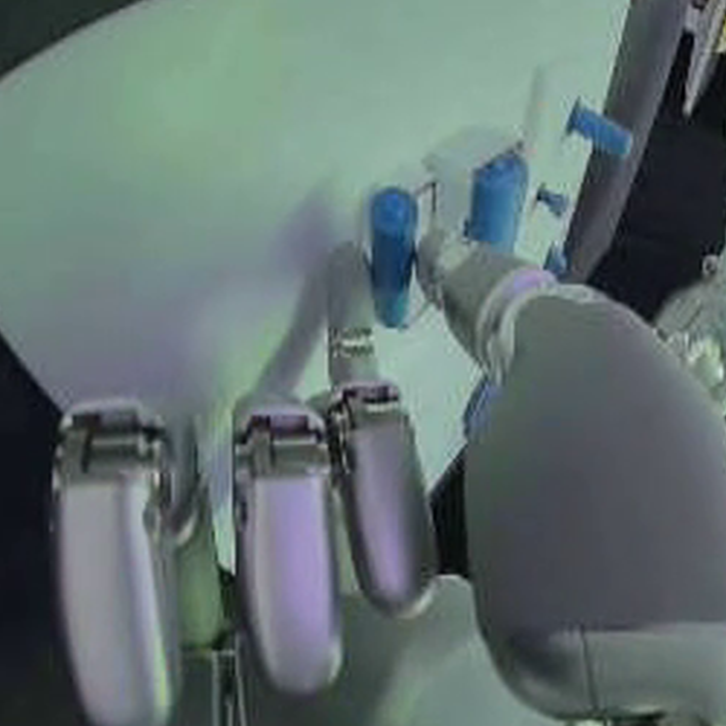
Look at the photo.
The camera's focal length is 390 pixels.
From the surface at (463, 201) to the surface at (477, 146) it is 2 cm.
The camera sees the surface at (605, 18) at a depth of 20 cm.
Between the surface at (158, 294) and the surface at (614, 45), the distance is 34 cm.
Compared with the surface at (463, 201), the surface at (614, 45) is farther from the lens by 8 cm.
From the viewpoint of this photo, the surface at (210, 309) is 11 cm away.
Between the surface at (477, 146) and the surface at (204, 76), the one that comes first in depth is the surface at (204, 76).
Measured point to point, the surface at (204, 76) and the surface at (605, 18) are 27 cm apart.
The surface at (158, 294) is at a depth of 10 cm.
